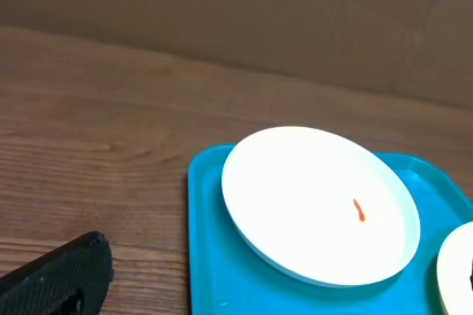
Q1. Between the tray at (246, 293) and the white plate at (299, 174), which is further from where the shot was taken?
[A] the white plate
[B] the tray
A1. A

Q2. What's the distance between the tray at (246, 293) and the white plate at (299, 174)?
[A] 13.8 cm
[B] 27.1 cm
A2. A

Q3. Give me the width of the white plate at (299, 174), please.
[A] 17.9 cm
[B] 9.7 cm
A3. A

